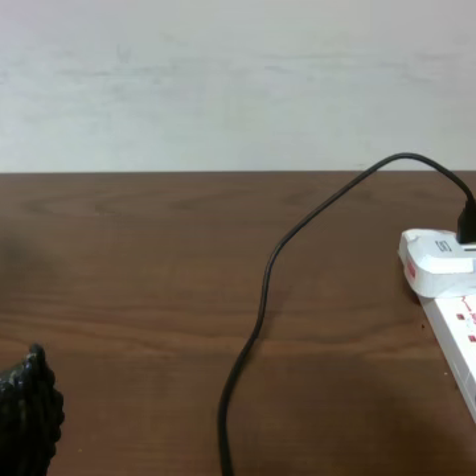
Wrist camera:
Counting only the direction the gripper points, the white adapter at 454,271 is ahead of the jaw tips by 20.7 centimetres.
The lateral correction needed for the white adapter at 454,271 is to the right.
